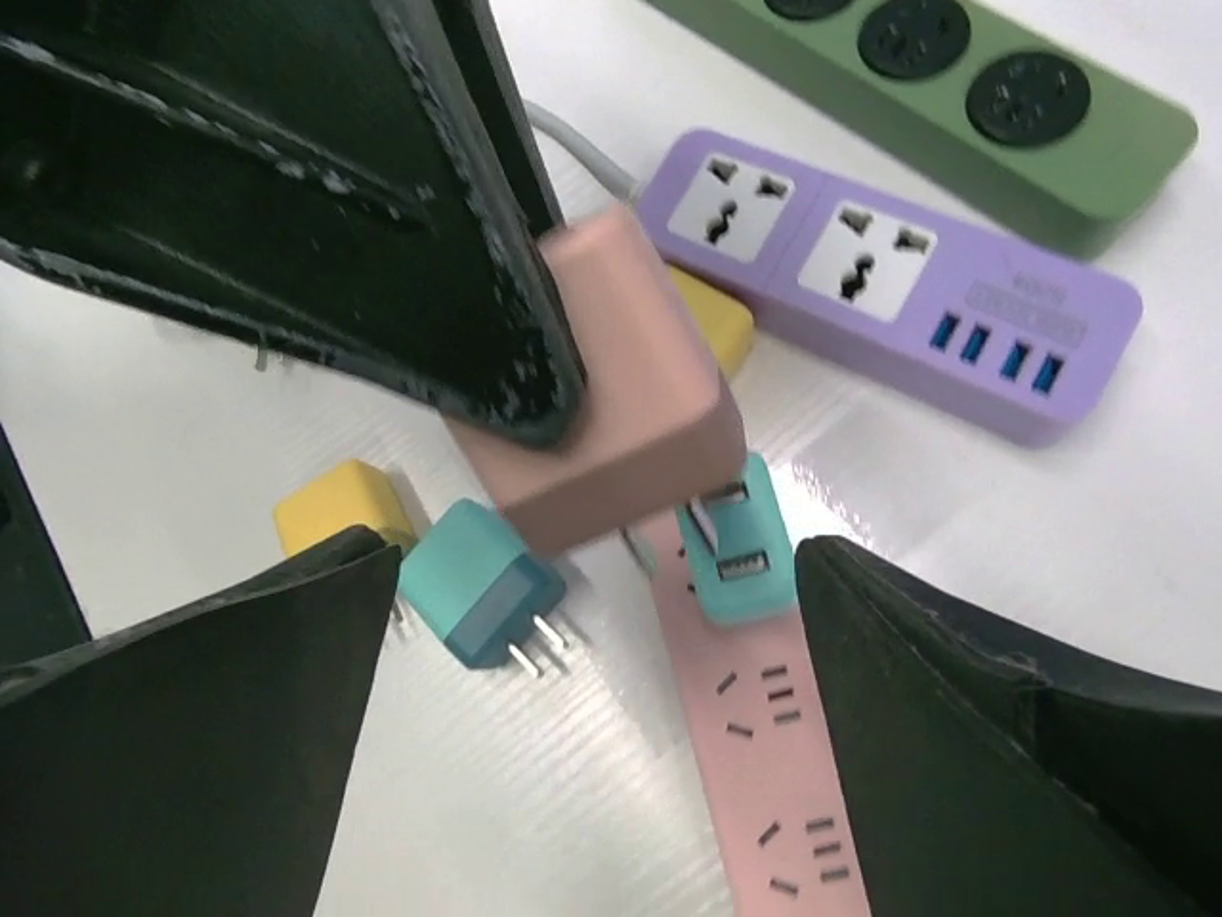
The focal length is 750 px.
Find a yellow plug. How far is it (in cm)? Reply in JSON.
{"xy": [354, 495], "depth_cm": 26.8}
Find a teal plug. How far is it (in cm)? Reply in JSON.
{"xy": [472, 581], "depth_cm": 24.8}
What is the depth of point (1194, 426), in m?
0.23
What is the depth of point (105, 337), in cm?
34.9
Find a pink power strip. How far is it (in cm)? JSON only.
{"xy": [749, 688], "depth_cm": 21.8}
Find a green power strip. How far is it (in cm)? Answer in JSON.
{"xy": [1054, 144], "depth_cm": 23.5}
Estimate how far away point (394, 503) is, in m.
0.28
